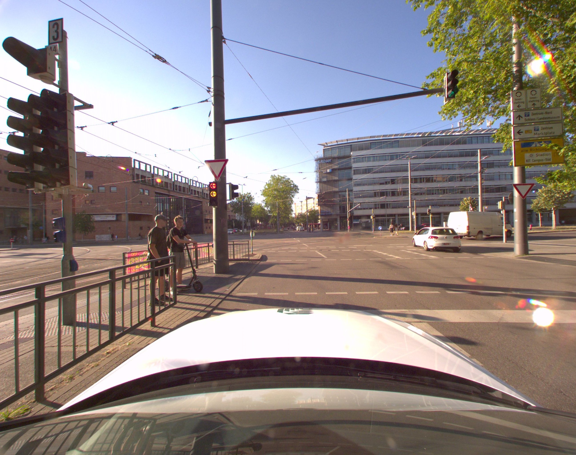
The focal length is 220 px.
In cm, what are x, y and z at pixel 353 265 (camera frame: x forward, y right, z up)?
(841, 240, -152)

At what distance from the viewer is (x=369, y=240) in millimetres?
21311

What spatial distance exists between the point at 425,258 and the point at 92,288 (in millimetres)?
12365

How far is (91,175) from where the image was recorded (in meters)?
52.1

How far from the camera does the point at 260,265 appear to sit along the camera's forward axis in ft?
29.7

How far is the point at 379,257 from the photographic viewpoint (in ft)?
34.7

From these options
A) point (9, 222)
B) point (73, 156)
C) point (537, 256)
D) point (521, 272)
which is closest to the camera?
point (73, 156)

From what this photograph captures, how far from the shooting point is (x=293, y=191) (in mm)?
73632

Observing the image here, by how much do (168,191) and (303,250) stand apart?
6609 cm

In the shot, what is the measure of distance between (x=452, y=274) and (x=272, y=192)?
220ft

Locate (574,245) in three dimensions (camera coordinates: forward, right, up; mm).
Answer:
(12221, 16020, -1097)

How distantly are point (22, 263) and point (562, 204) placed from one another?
50.2 meters

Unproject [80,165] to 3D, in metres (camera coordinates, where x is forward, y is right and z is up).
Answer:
(3.28, -3.22, 0.91)

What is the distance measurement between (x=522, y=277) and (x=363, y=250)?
780 cm

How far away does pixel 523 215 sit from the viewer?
176 feet

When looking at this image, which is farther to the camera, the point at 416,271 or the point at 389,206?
the point at 389,206

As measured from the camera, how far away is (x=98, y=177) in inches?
2056

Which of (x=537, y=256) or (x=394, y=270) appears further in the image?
(x=537, y=256)

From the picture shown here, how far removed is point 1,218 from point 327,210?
8015 cm

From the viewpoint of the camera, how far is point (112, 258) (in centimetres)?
1380

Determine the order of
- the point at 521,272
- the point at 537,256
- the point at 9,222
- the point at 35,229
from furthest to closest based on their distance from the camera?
the point at 9,222
the point at 35,229
the point at 537,256
the point at 521,272

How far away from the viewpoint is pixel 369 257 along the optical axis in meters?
10.7
